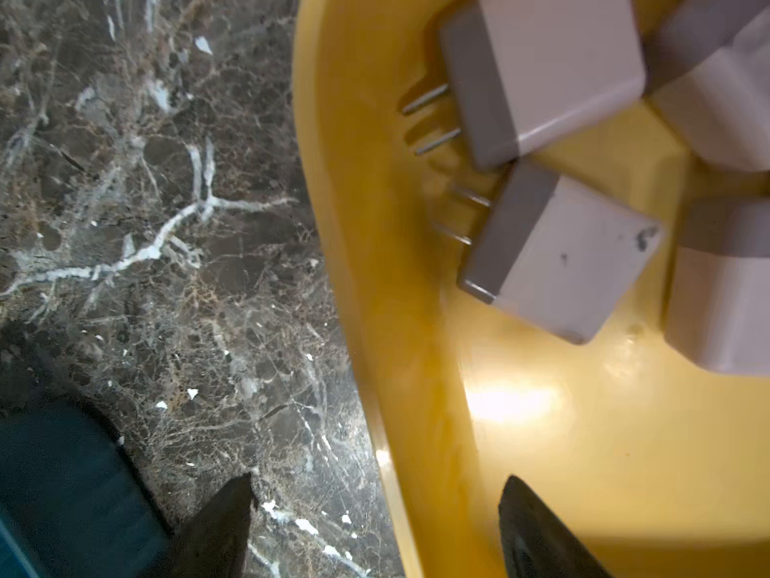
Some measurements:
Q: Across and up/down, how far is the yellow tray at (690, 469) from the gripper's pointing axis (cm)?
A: Right 12.3 cm, down 2.4 cm.
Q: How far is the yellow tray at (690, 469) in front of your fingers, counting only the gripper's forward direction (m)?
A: Approx. 0.026 m.
